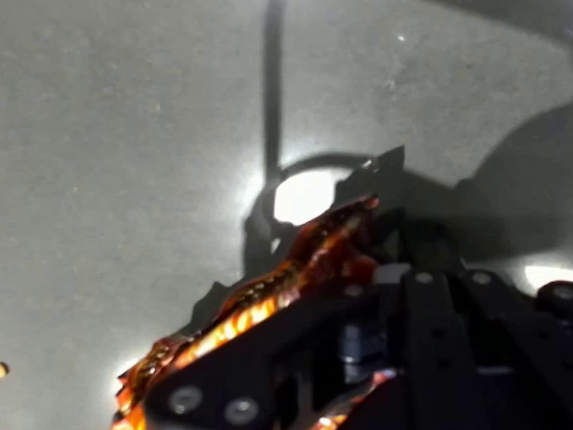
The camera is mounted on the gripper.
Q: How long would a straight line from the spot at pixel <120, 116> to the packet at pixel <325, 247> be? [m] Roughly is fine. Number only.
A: 0.09
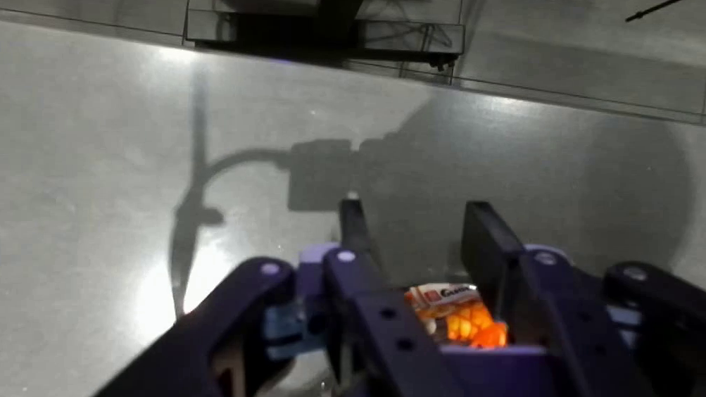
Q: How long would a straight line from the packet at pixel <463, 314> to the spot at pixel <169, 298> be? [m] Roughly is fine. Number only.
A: 0.13
